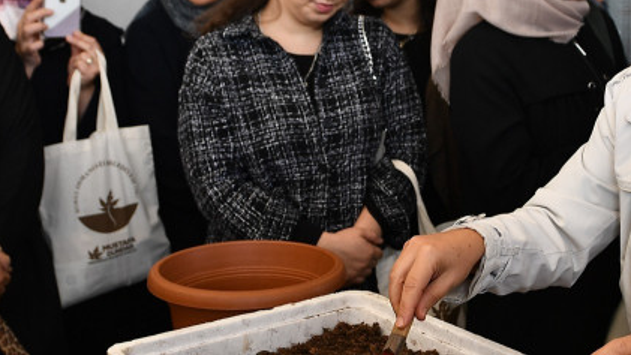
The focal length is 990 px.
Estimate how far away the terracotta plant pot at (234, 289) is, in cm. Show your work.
Opposite edges: (154, 295), (336, 256)
Physical size ≈ 29.1 cm
Size in pixels = √((336 - 154)² + (295 - 256)²) = 186 px
Depth = focal length × physical size / size in pixels = 990 × 29.1 / 186 = 154.9 cm
